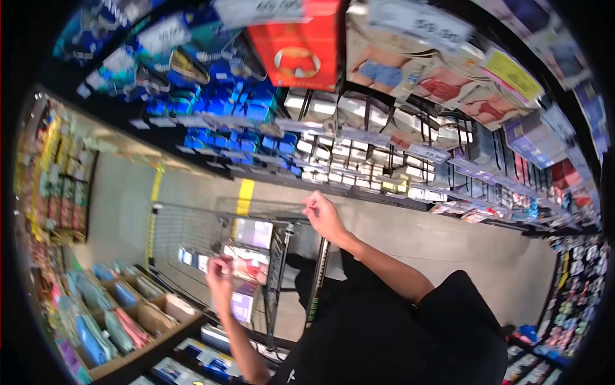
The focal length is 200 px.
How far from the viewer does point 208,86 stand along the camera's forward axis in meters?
0.482

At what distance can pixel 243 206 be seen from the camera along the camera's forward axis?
143.0 cm

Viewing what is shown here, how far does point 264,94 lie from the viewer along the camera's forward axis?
18.22 inches

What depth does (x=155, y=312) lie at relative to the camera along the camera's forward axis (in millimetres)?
915

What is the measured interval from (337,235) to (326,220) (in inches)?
1.53

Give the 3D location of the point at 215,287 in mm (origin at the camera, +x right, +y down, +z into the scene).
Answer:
(-225, 207, 370)

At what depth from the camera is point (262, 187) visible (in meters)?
1.413

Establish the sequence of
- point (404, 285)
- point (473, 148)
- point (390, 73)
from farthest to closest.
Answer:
point (473, 148)
point (404, 285)
point (390, 73)

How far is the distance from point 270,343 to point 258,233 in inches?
18.19

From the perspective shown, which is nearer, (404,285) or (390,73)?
(390,73)

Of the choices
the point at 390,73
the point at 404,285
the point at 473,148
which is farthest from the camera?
the point at 473,148

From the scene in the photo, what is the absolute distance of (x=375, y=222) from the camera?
1.342m

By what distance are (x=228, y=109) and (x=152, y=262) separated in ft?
2.826

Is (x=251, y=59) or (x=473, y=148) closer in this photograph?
(x=251, y=59)

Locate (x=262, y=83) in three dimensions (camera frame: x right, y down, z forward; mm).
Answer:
(-140, -302, 453)

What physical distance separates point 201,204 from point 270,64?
1.422 m

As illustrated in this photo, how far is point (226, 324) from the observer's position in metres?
0.357

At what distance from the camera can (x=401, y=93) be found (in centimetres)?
32.5

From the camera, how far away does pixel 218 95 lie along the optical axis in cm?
47.9

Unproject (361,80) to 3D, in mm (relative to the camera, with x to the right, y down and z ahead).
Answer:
(95, -238, 346)

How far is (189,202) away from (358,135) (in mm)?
1592

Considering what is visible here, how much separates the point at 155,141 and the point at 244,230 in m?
0.814
